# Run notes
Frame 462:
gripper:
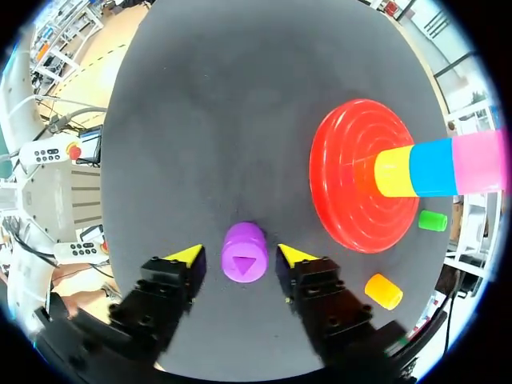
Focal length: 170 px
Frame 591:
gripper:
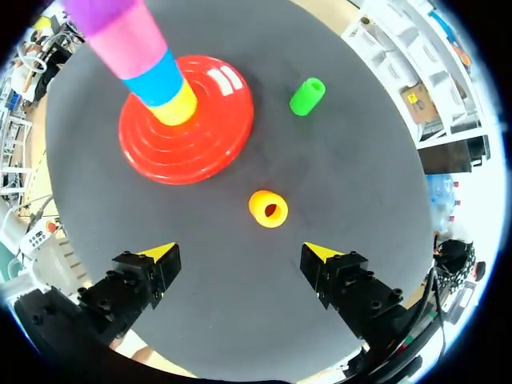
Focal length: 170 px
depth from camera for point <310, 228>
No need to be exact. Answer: 0.19 meters.
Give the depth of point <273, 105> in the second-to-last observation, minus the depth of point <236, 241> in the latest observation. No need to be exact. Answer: -0.04 meters.
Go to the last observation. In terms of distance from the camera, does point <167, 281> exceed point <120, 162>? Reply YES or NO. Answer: NO.
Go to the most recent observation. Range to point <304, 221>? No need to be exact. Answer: 0.19 meters.
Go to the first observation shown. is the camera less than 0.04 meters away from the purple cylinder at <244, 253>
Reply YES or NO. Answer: NO.
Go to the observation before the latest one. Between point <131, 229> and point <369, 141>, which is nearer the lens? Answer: Point <369, 141>.
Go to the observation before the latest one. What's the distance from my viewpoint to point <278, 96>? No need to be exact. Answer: 0.15 meters.
